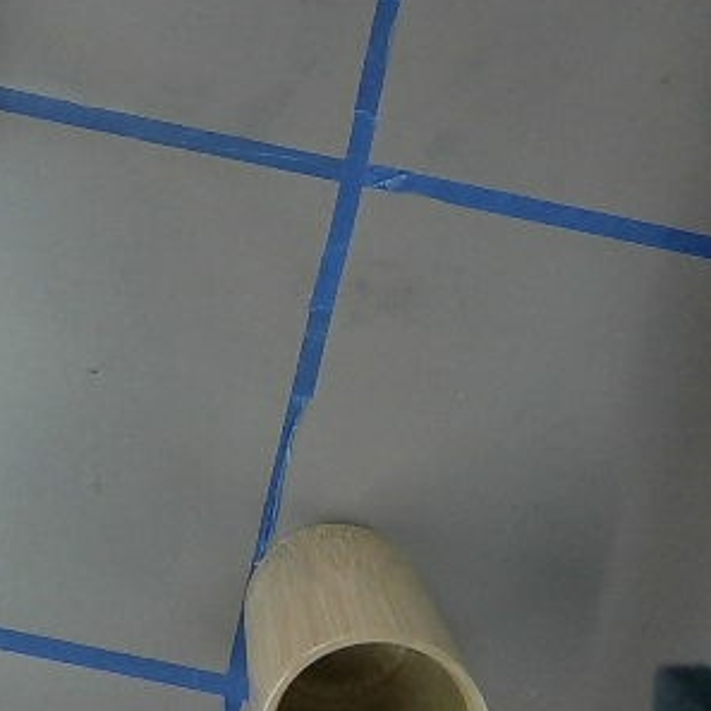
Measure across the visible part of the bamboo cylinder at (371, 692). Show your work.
Actual size ~ 7.6 cm
Opposite edges: (252, 701), (474, 685)
Apparent size = sqrt((474 - 252)**2 + (701 - 685)**2) = 223 px
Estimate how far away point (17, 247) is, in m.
0.490
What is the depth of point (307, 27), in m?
0.480
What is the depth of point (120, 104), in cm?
48.4
